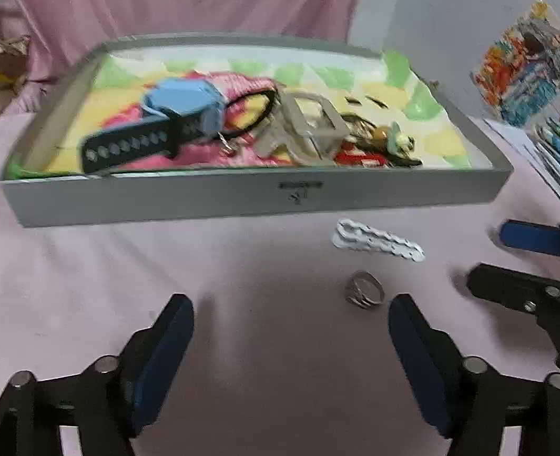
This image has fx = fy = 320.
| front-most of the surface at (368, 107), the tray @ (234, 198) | The tray @ (234, 198). |
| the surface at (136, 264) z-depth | 14.6 centimeters. |
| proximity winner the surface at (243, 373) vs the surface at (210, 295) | The surface at (243, 373). |
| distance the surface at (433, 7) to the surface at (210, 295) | 124.1 centimeters. |
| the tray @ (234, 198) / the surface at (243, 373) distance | 8.6 centimeters. |
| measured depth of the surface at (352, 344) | 13.7 centimeters. |
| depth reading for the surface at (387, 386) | 12.5 centimeters. |
